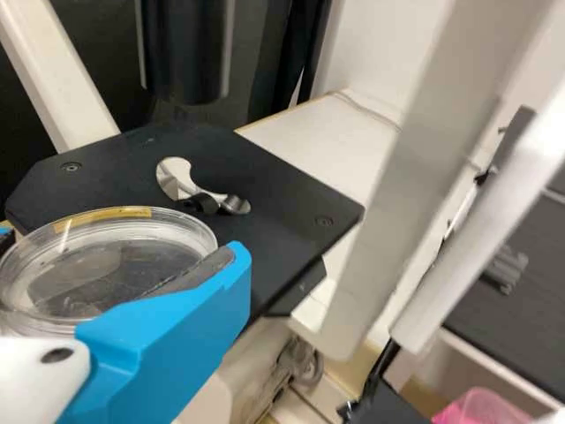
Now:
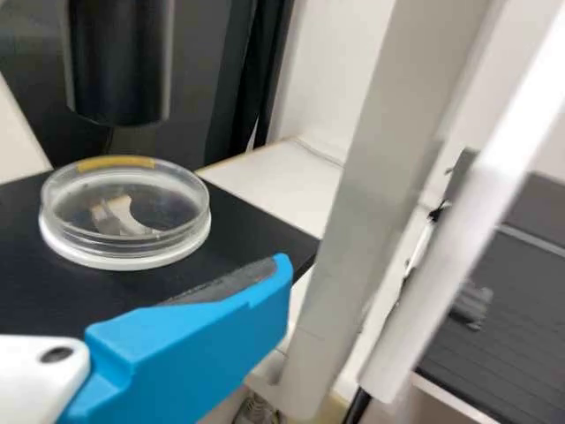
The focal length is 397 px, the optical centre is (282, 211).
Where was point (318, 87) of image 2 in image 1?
[366, 39]
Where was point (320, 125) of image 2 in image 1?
[367, 79]
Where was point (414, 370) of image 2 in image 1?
[442, 325]
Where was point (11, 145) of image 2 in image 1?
[85, 110]
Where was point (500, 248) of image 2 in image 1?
[541, 215]
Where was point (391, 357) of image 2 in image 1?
[420, 313]
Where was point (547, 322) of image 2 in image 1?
out of view
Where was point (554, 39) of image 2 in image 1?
out of view
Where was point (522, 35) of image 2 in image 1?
out of view
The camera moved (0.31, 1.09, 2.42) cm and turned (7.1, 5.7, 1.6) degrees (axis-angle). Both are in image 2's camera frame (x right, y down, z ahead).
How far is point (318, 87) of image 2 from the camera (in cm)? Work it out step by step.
Same point in image 1: (366, 39)
Lens distortion: small
Corrected for the turn = (366, 39) rotated by (-7.1, -5.7, -1.6) degrees = (319, 95)
Shift in y = 95 − 87 = 8 px, too small to triangulate
Depth ≈ 89.9 cm
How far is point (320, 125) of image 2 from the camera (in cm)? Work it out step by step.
Same point in image 1: (367, 79)
Lens distortion: small
Corrected for the turn = (367, 79) rotated by (-7.1, -5.7, -1.6) degrees = (321, 132)
Shift in y = 132 − 125 = 7 px, too small to triangulate
Depth ≈ 92.3 cm
